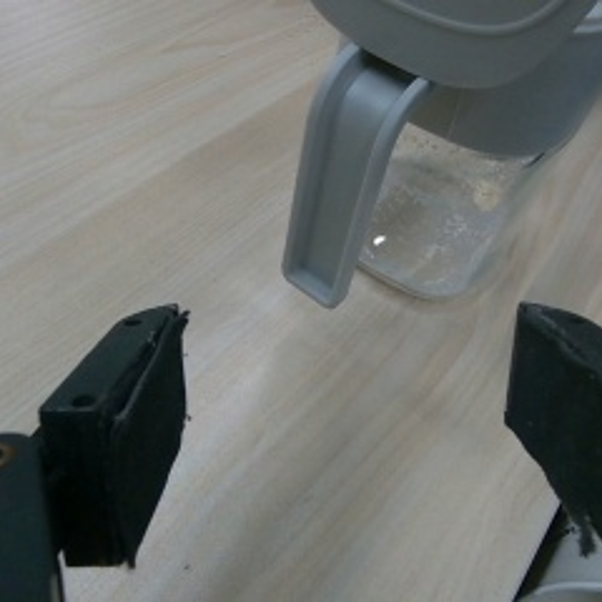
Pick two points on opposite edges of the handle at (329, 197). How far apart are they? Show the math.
True size ≈ 6.7 cm
Endpoints: (294, 285), (384, 64)
Apparent size = √((384 − 294)² + (285 − 64)²) = 239 px
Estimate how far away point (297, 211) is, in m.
0.151
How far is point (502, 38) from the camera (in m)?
0.107
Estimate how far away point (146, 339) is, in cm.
8.5
